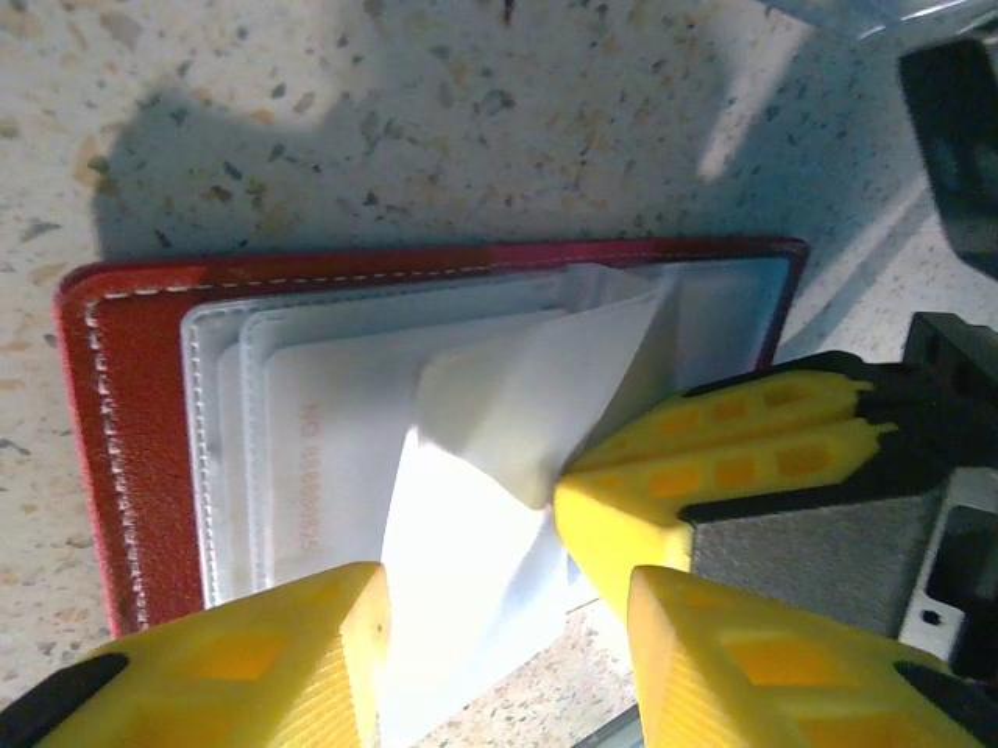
the depth move for the red case at (125, 405) to reach the thin white pocket leaf at (546, 390), relative to the camera, is farther
Horizontal move in the image needed to bring the thin white pocket leaf at (546, 390) to the red case at (125, 405): left.
Which way the red case at (125, 405) moves to reach the pale card at (312, 483), left or right in the image: right.
